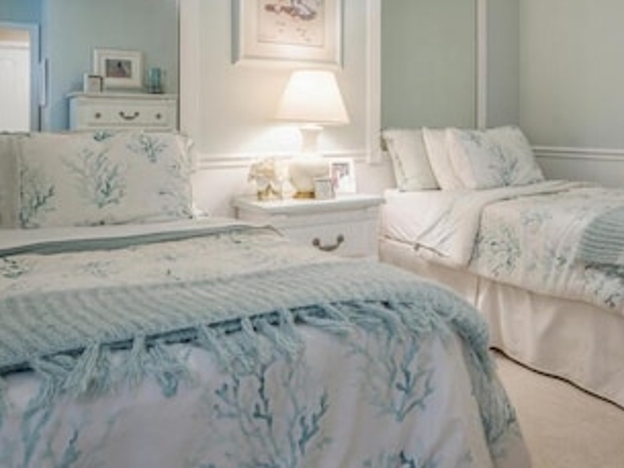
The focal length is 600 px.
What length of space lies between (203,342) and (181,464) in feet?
0.64

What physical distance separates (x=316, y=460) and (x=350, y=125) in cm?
248

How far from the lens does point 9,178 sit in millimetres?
2337

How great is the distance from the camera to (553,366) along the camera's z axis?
2.59 m

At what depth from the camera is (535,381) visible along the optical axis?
2.59m

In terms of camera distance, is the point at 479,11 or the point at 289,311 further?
the point at 479,11

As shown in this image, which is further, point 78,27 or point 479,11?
point 479,11

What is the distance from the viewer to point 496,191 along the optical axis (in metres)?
3.09

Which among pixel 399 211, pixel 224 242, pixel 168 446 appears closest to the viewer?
pixel 168 446

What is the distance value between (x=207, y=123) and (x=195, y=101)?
0.44 feet

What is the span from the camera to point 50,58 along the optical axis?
8.68ft

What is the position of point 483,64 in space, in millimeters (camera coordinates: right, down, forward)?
(1168, -1150, 3827)

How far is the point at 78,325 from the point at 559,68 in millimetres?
3536

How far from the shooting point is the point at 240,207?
2.97m

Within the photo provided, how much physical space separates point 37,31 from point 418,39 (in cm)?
207

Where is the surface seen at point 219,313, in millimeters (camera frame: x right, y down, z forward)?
(-166, 142, 1211)

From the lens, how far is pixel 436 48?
3632mm

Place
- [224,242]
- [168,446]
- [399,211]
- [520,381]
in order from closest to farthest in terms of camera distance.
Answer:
1. [168,446]
2. [224,242]
3. [520,381]
4. [399,211]

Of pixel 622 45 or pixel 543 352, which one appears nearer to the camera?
pixel 543 352

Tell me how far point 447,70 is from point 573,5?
3.11 ft

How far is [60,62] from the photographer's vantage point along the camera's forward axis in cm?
266

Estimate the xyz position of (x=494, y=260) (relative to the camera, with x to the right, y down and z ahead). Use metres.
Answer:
(0.85, 0.11, 2.72)

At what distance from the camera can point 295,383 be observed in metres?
1.19
